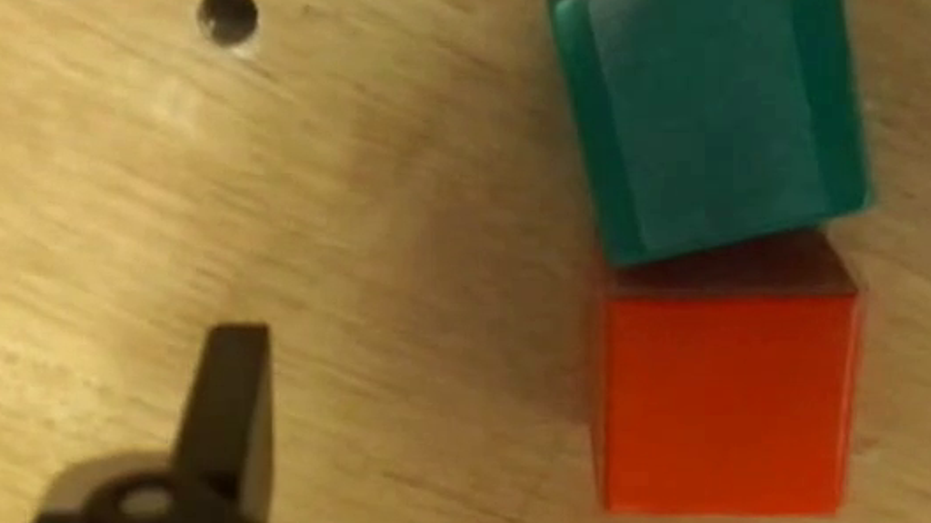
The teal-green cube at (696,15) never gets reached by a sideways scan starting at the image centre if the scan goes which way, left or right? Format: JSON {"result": "left"}
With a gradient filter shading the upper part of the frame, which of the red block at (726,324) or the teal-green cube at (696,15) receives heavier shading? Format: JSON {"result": "the teal-green cube"}
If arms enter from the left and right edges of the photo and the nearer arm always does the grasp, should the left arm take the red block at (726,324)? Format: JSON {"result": "no"}
